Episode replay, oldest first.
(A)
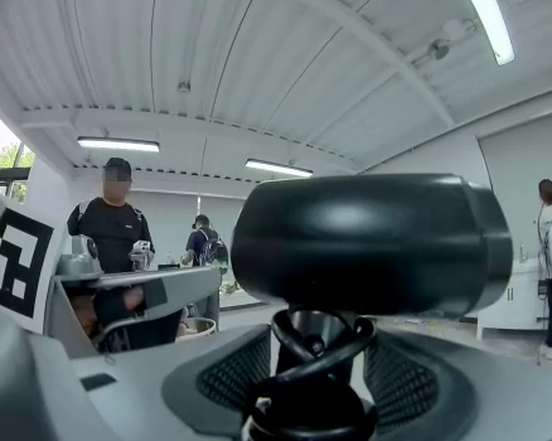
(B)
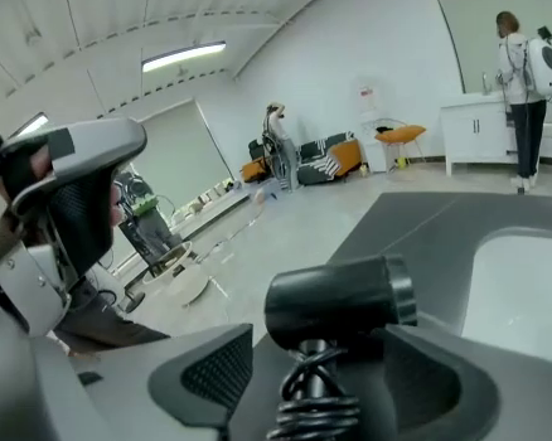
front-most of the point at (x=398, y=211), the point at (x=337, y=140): The point at (x=398, y=211).
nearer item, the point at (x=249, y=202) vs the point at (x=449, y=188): The point at (x=449, y=188).
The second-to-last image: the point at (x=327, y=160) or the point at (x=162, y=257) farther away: The point at (x=162, y=257).
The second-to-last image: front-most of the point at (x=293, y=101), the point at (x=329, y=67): The point at (x=329, y=67).
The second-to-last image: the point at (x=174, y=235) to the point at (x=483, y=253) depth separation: 399 centimetres.
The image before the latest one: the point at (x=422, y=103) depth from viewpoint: 168 centimetres.
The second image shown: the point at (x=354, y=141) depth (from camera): 256 centimetres.
